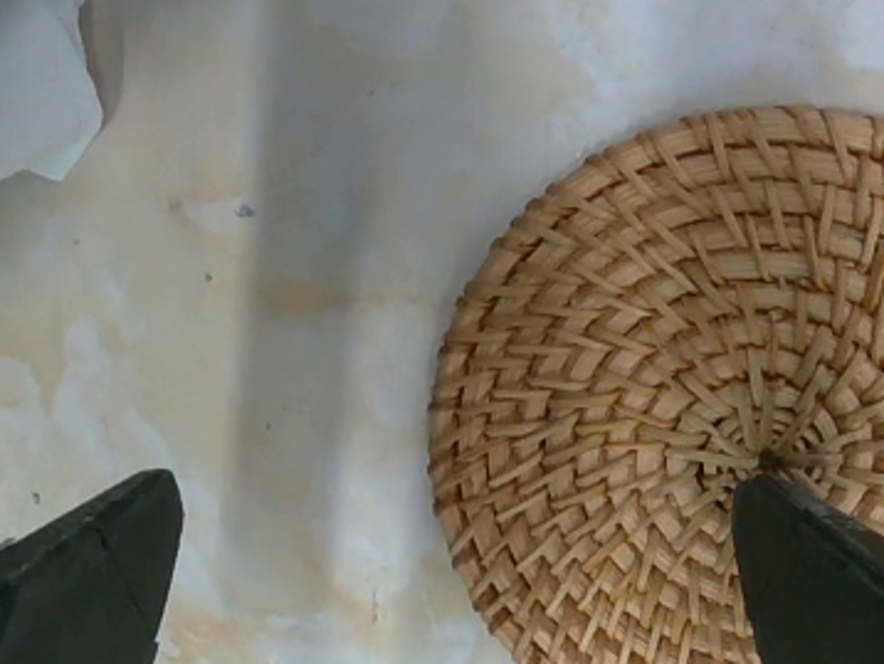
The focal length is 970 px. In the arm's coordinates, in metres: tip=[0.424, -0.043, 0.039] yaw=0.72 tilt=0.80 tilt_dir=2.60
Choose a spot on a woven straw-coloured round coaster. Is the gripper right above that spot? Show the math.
Woven straw-coloured round coaster: at (825, 294)
Spot straight below the gripper: (486, 478)
Error right in the image ≈ 0.053 m
Error up in the image ≈ 0.032 m
Image right, in the arm's axes = (cos(yaw), sin(yaw)) = (cos(0.72), sin(0.72)) = (0.752, 0.659)
Image up, in the arm's axes = (-sin(yaw), cos(yaw)) = (-0.659, 0.752)
Move = error right × image right + error up × image up = 0.053 × (0.752, 0.659) + 0.032 × (-0.659, 0.752) = (0.019, 0.059) m
Target = tip + move = (0.424, -0.043) + (0.019, 0.059) = (0.443, 0.016) m
Distance to move = √(0.019² + 0.059²) = 0.062 m
Lined up (within 0.02 m)? 0.062 ≥ 0.02, so no
